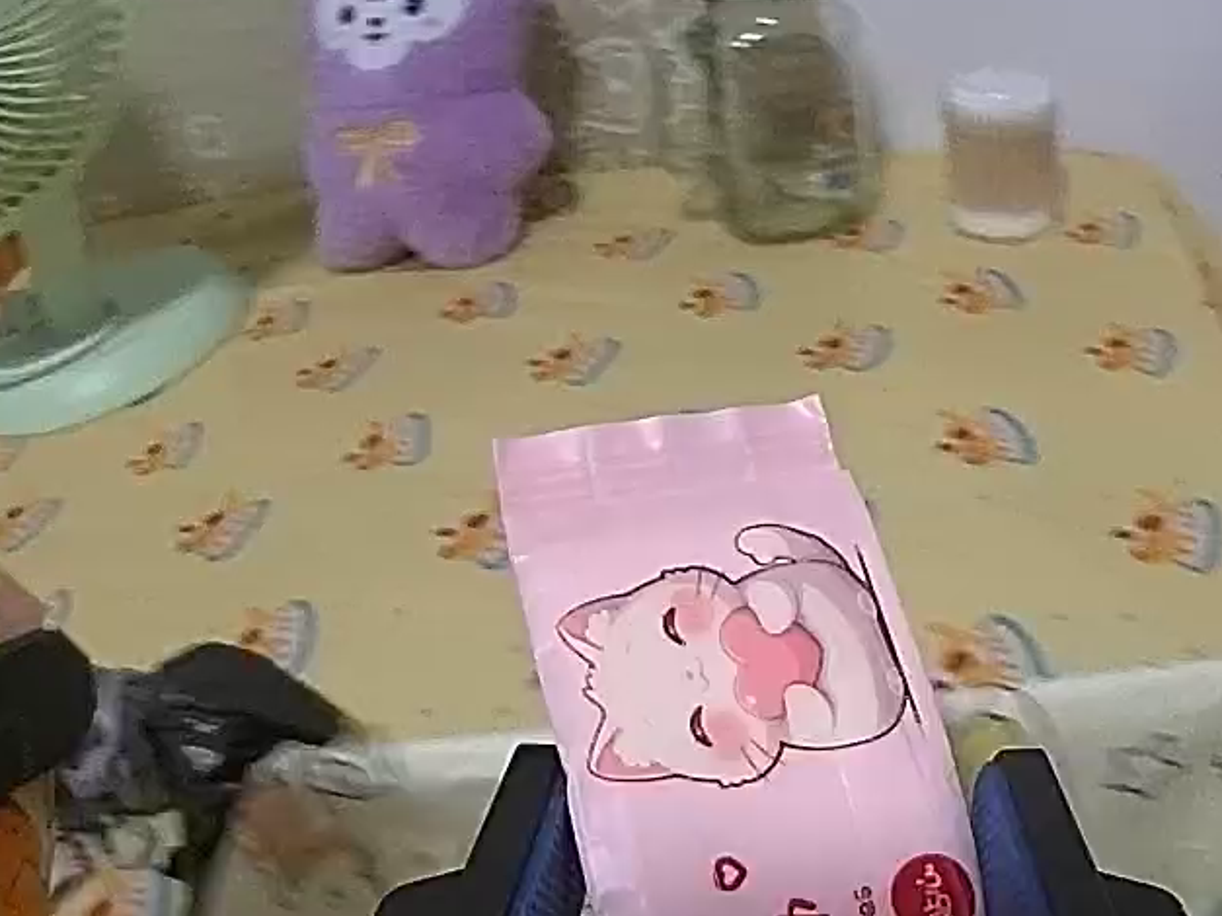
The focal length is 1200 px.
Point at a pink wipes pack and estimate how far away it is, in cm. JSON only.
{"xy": [770, 829], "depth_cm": 10.9}
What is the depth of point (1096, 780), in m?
0.204
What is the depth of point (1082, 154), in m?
0.641
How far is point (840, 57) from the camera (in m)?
0.534
